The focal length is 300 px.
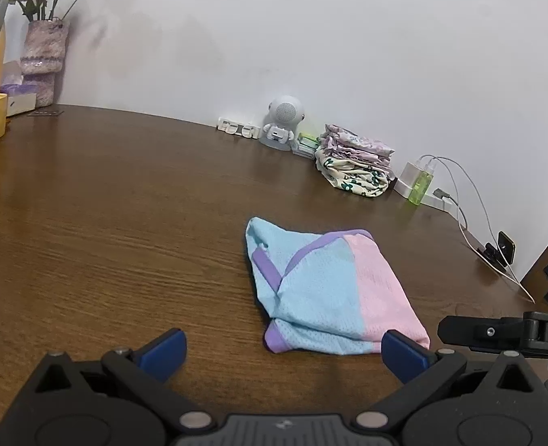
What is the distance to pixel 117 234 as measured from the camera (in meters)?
0.251

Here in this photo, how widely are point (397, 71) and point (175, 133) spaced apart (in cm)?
59.2

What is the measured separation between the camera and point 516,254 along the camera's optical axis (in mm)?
972

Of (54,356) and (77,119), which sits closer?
(54,356)

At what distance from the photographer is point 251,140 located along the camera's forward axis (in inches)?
28.17

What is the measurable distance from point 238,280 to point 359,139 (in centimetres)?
45.7

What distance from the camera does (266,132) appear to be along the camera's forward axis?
2.375 ft

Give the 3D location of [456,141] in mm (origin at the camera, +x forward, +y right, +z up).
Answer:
(787, 557, 270)

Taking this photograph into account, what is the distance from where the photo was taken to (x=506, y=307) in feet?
1.270

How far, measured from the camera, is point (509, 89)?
0.695m

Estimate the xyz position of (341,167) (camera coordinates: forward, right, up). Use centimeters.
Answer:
(59.3, 13.6, 11.5)

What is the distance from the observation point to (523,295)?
46.7 centimetres

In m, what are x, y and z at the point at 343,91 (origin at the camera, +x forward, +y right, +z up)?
(0.727, 0.179, 0.351)

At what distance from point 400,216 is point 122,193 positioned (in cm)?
50.2

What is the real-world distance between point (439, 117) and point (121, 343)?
3.022ft

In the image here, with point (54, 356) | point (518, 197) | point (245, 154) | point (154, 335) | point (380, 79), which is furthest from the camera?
point (518, 197)

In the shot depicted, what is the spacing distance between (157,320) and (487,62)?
3.450ft

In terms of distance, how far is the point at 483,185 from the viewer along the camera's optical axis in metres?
0.854

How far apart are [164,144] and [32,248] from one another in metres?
0.355

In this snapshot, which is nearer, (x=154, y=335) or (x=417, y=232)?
(x=154, y=335)

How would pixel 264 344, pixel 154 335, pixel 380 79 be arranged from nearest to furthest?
1. pixel 154 335
2. pixel 264 344
3. pixel 380 79

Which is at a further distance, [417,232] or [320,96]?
[320,96]

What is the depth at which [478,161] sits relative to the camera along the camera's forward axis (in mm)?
815
